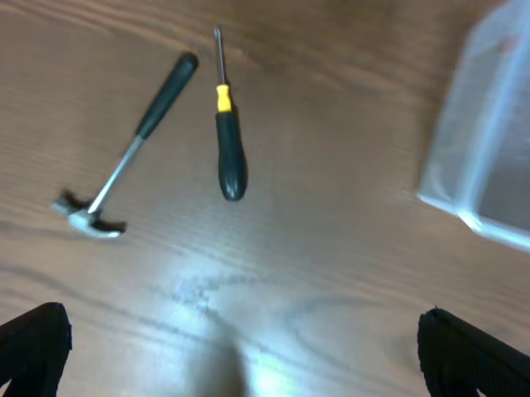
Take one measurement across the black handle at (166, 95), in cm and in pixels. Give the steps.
True span ≈ 8.6 cm
Edges: (141, 137), (193, 54)
Span in the image = √((193 − 141)² + (137 − 54)²) = 98 px
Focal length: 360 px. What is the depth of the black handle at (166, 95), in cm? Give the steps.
Depth = focal length × true span ÷ span in the image = 360 × 8.6 ÷ 98 = 31.6 cm
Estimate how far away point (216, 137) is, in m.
0.322
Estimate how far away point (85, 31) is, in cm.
31.5
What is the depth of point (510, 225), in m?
0.323
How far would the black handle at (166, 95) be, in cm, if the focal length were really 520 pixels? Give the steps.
Depth = focal length × true span ÷ span in the image = 520 × 8.6 ÷ 98 = 45.6 cm
